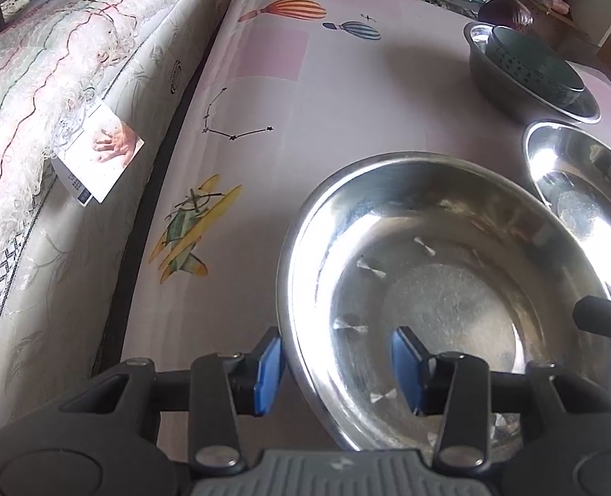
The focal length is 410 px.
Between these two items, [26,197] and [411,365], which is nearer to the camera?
[411,365]

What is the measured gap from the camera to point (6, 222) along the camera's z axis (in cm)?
14.1

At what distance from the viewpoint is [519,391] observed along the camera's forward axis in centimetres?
8.5

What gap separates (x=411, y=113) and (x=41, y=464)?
0.337 metres

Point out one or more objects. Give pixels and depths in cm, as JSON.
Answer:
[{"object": "table", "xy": [337, 84], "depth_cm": 32.3}]

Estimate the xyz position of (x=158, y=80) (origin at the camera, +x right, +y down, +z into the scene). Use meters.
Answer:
(-0.169, -0.187, 0.420)

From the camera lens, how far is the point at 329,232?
0.616ft

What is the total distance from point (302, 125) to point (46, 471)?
0.872ft

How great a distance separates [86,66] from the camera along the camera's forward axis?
19.7 centimetres

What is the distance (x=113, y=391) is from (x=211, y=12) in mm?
663

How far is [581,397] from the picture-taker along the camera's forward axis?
0.238 feet

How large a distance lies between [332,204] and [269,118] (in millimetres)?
125

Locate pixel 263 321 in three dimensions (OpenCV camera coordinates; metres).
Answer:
(-0.021, 0.036, 0.198)

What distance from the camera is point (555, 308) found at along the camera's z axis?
0.196m

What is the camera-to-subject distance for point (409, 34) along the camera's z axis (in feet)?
1.384

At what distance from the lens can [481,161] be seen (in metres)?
0.308

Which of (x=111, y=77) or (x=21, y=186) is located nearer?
(x=21, y=186)
